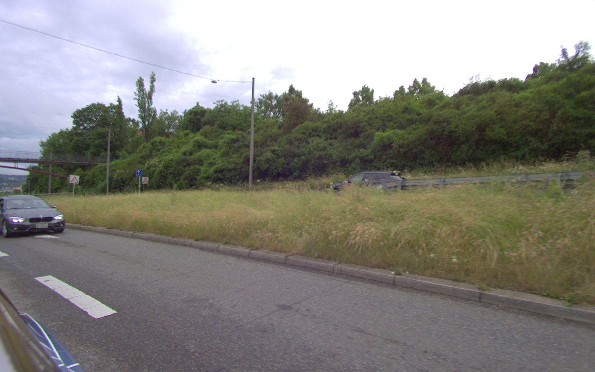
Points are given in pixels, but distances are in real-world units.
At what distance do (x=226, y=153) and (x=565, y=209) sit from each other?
118 feet

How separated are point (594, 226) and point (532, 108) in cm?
1771

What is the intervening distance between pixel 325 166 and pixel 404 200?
66.2 feet

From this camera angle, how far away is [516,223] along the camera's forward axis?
535cm

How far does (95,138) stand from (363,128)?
70.2 metres

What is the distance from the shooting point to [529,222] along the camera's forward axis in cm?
525

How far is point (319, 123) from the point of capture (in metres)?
31.8

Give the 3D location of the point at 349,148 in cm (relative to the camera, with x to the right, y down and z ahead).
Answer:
(492, -302, 2672)

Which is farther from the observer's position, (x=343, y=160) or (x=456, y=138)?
(x=343, y=160)

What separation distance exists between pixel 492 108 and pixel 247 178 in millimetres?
23117

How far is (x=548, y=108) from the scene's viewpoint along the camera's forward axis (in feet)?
59.8

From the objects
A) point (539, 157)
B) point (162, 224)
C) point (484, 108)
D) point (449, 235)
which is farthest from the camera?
point (484, 108)

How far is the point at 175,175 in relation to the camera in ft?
137

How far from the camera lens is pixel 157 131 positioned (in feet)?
210

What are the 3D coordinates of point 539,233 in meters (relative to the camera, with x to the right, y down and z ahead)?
(3.62, 0.70, 4.52)

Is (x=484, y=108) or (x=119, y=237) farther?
(x=484, y=108)

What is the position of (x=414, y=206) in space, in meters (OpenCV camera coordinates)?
(2.76, 0.47, 7.01)

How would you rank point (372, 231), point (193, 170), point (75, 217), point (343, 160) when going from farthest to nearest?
1. point (193, 170)
2. point (343, 160)
3. point (75, 217)
4. point (372, 231)

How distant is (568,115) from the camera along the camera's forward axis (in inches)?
673

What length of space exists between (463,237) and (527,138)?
61.6 feet

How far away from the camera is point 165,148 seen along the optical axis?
5091 centimetres

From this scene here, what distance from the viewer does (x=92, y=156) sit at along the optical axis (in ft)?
225

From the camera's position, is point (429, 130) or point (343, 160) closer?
point (429, 130)
